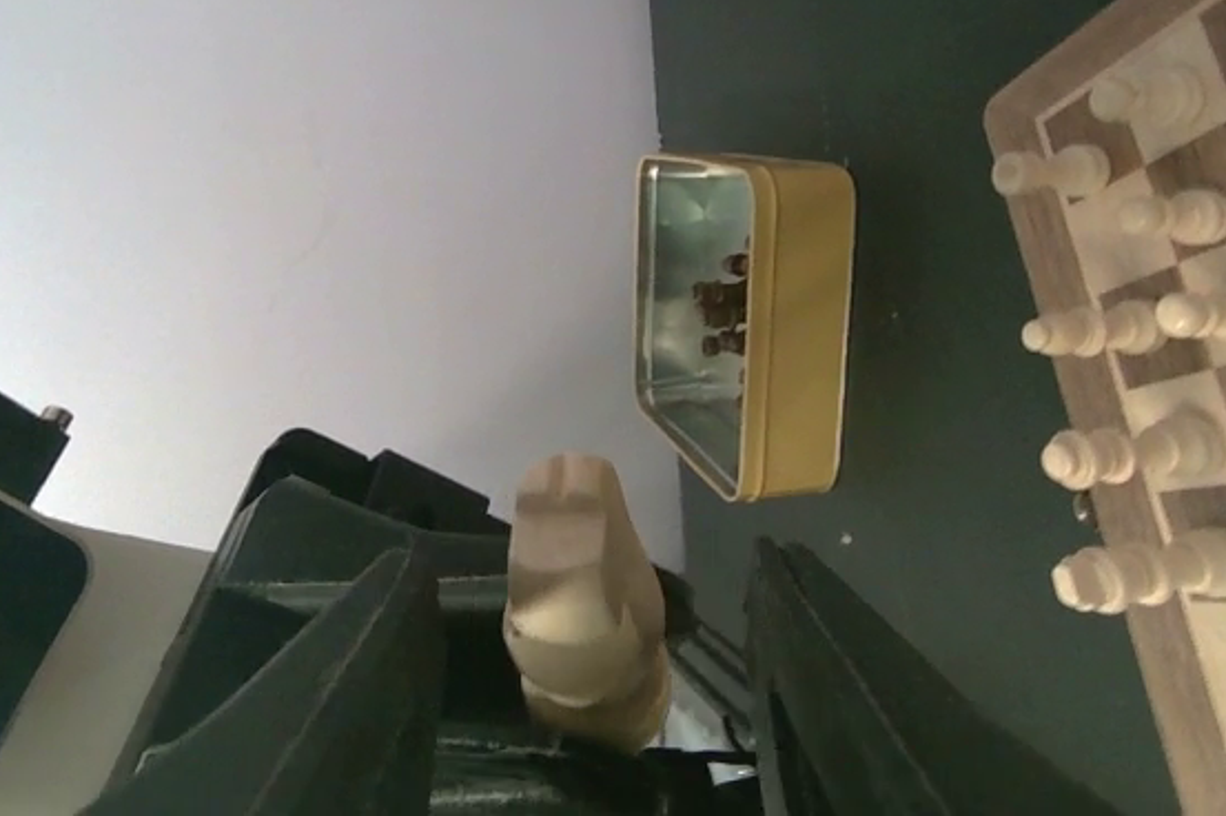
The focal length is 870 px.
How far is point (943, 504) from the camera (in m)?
0.386
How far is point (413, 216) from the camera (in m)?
0.743
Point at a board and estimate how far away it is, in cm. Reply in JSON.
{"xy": [1211, 12], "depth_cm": 23.0}
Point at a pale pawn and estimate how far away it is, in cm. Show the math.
Pixel: (1207, 562)
Opposite edges: (1151, 547), (1159, 604)
Size in pixels = sqrt((1159 - 1151)^2 + (604 - 547)^2) = 58 px
True size: about 1.4 cm
Distance = focal length * true size / size in pixels = 870 * 1.4 / 58 = 21.0 cm
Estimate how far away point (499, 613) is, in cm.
10.2
